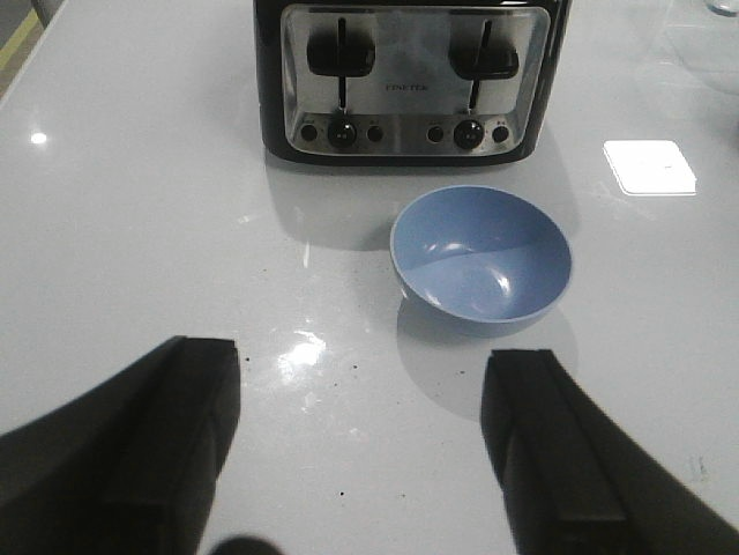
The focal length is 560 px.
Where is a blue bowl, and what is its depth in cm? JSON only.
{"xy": [480, 259], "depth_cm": 47.4}
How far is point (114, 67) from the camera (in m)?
0.653
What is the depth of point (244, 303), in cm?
44.3
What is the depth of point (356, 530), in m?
0.340
